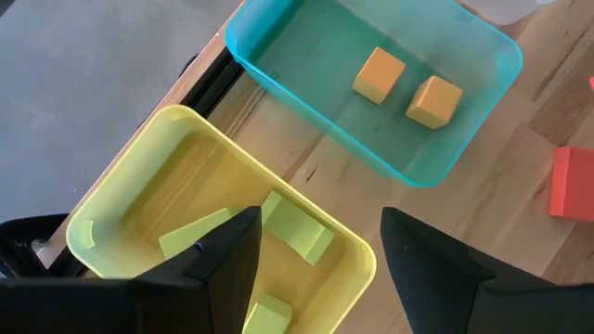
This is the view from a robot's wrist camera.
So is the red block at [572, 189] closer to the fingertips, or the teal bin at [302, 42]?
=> teal bin
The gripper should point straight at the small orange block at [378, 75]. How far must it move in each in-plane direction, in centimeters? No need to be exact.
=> 5 to the right / 4 up
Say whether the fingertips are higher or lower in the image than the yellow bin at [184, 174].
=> lower
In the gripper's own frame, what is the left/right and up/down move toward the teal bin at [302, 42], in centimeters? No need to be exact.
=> 1 to the left / 7 up
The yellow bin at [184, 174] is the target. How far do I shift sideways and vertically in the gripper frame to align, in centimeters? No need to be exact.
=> 11 to the left / 4 down
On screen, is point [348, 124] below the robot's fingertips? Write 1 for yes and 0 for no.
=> 0
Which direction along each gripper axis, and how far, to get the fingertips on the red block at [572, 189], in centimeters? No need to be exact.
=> 22 to the right / 5 down / 13 forward
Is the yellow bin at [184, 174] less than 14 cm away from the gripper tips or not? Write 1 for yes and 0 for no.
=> 0
